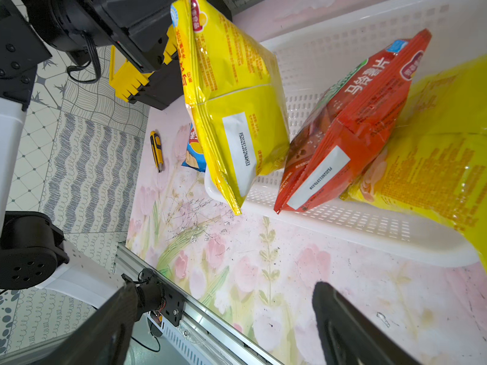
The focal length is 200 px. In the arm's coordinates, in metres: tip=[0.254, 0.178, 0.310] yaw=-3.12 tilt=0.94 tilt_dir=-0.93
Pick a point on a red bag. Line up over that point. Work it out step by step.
Red bag: pixel (341, 137)
Where the gripper would land: (341, 253)
Offset right in the picture: about 0.043 m
Offset up in the picture: about 0.103 m
Picture right, in the arm's axes = (cos(yaw), sin(yaw)) = (cos(-3.12), sin(-3.12)) = (-1.000, -0.022)
Picture up, in the arm's axes = (-sin(yaw), cos(yaw)) = (0.022, -1.000)
Move = offset right * picture right + offset up * picture up = 0.043 * (-1.000, -0.022) + 0.103 * (0.022, -1.000) = (-0.041, -0.104) m
Goal = tip + move = (0.254, 0.178) + (-0.041, -0.104) = (0.213, 0.074) m
Distance to move = sqrt((-0.041)^2 + (-0.104)^2) = 0.112 m
Lined up before the move (within 0.02 m)? 0.112 >= 0.02, so no
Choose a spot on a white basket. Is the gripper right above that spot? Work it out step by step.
White basket: pixel (390, 19)
Where the gripper would land: (341, 253)
Offset right in the picture: about 0.103 m
Offset up in the picture: about 0.260 m
Picture right, in the arm's axes = (cos(yaw), sin(yaw)) = (cos(-3.12), sin(-3.12)) = (-1.000, -0.022)
Picture up, in the arm's axes = (-sin(yaw), cos(yaw)) = (0.022, -1.000)
Move = offset right * picture right + offset up * picture up = 0.103 * (-1.000, -0.022) + 0.260 * (0.022, -1.000) = (-0.097, -0.262) m
Goal = tip + move = (0.254, 0.178) + (-0.097, -0.262) = (0.157, -0.084) m
Distance to move = sqrt((-0.097)^2 + (-0.262)^2) = 0.279 m
Lined up (within 0.02 m)? 0.279 >= 0.02, so no
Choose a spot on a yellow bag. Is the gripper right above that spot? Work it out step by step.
Yellow bag: pixel (232, 82)
Where the gripper would land: (341, 253)
Offset right in the picture: about -0.017 m
Offset up in the picture: about 0.135 m
Picture right, in the arm's axes = (cos(yaw), sin(yaw)) = (cos(-3.12), sin(-3.12)) = (-1.000, -0.022)
Picture up, in the arm's axes = (-sin(yaw), cos(yaw)) = (0.022, -1.000)
Move = offset right * picture right + offset up * picture up = -0.017 * (-1.000, -0.022) + 0.135 * (0.022, -1.000) = (0.020, -0.135) m
Goal = tip + move = (0.254, 0.178) + (0.020, -0.135) = (0.274, 0.043) m
Distance to move = sqrt(0.020^2 + (-0.135)^2) = 0.136 m
Lined up (within 0.02 m)? 0.136 >= 0.02, so no
